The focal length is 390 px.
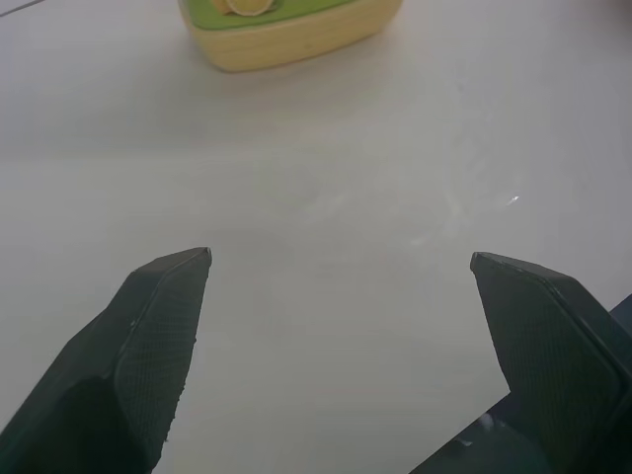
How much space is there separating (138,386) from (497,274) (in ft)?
0.25

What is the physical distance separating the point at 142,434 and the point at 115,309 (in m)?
0.02

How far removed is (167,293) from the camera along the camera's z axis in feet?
0.24

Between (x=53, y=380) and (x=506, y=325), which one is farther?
(x=506, y=325)

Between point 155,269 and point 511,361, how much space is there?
7.5 centimetres

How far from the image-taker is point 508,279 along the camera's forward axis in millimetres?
83

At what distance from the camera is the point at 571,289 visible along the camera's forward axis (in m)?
0.07

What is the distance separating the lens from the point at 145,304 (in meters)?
0.07

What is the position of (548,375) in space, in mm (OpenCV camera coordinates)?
(42, 25, 68)

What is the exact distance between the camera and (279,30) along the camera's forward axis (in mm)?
224

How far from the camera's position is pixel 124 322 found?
63mm

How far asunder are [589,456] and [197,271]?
3.19 inches

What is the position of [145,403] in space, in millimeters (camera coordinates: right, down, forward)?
(-28, 28, 64)

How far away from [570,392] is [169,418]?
71 millimetres

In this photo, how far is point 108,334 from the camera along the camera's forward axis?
0.201 feet

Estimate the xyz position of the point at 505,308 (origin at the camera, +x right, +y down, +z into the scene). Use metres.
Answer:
(0.042, 0.016, 0.085)

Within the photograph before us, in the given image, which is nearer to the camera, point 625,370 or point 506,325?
point 625,370

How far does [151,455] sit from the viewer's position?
6.6 centimetres

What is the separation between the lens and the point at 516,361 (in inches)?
3.04
